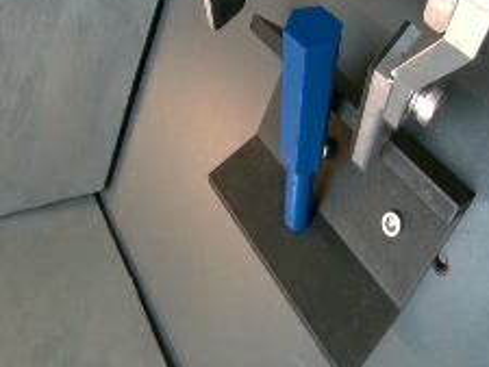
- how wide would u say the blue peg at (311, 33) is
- 1.8 cm, roughly.
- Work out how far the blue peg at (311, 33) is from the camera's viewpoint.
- Depth: 12.3 cm.
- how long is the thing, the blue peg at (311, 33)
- I make the blue peg at (311, 33) about 9.5 cm.
